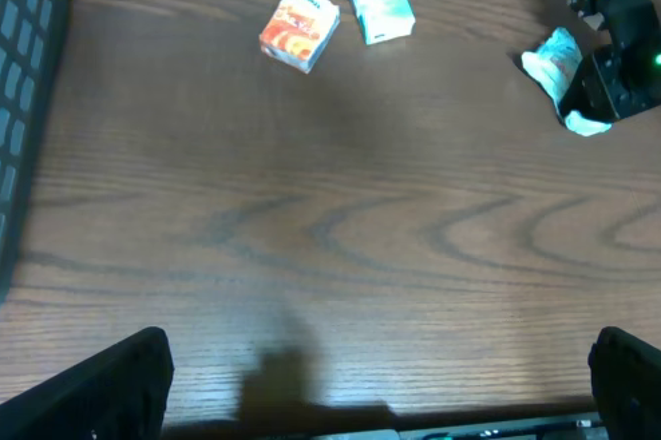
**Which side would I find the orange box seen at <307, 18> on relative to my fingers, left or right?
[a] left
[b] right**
a

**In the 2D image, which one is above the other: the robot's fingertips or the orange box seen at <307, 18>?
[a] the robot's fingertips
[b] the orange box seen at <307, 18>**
b

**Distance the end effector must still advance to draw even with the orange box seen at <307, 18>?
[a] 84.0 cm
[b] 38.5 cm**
b

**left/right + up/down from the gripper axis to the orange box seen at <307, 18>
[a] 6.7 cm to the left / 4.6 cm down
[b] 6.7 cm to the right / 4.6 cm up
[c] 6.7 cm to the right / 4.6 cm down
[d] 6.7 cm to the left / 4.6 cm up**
d

